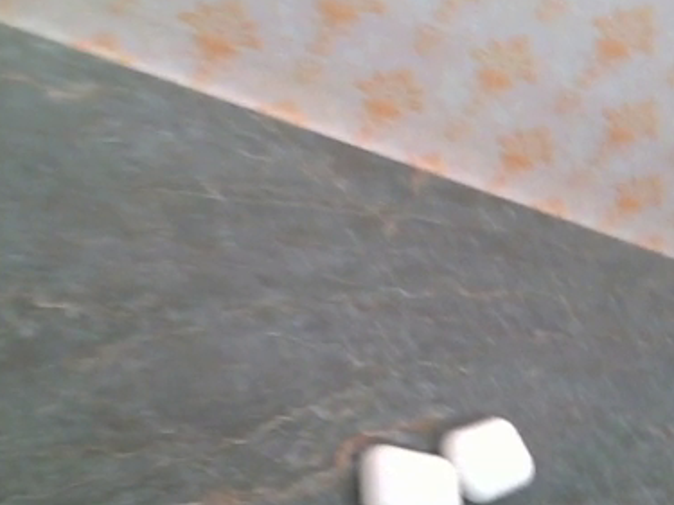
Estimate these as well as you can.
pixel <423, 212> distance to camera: 0.57 metres
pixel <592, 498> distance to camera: 0.45 metres
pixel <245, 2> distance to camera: 0.51 metres
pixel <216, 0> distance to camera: 0.51 metres
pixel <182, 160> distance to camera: 0.47 metres
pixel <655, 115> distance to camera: 0.63 metres
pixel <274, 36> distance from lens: 0.53 metres
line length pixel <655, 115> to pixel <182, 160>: 0.42 metres
